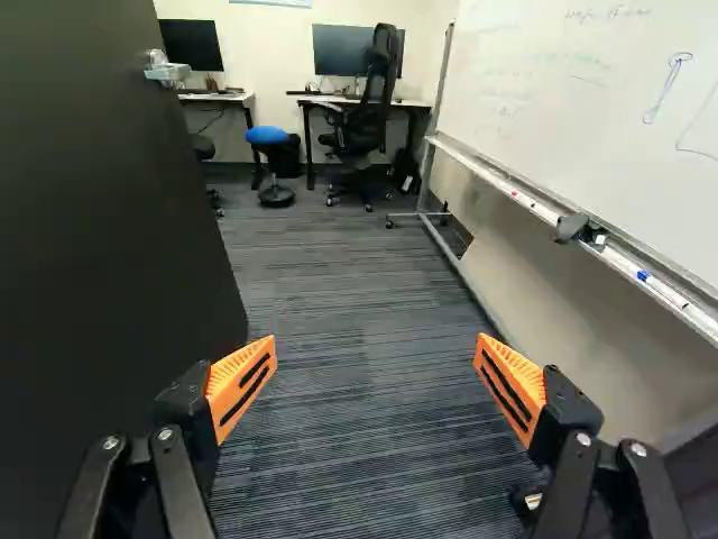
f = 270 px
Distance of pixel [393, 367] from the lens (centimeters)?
The camera is 116.2 centimeters from pixel [393, 367].
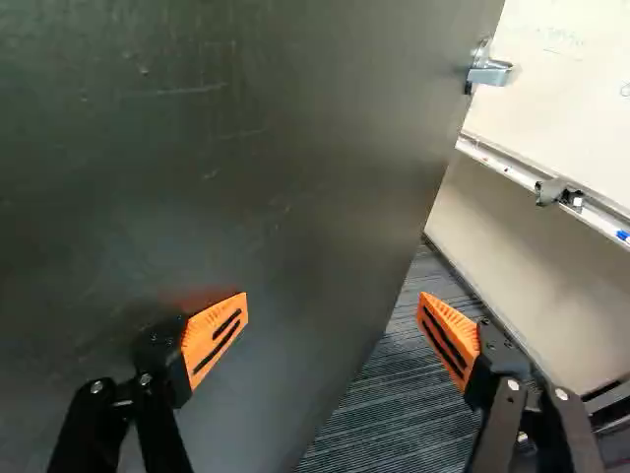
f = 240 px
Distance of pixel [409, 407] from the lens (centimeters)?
The camera is 86.9 centimeters from pixel [409, 407].
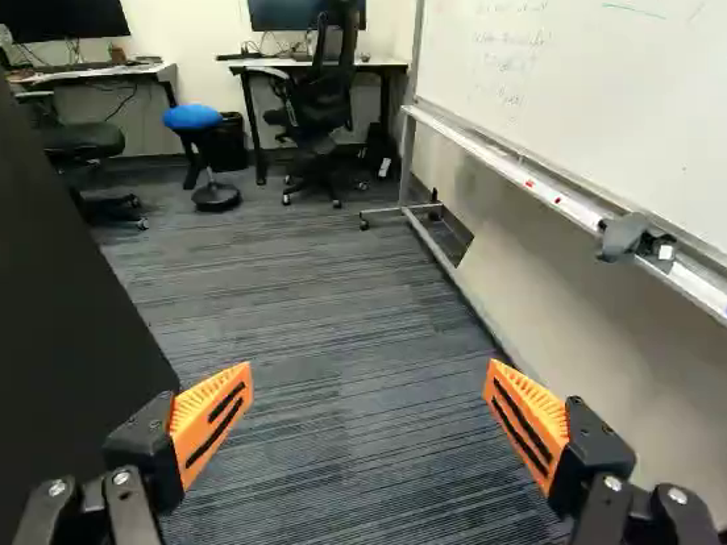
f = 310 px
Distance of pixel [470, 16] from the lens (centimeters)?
The camera is 113.5 centimeters from pixel [470, 16].
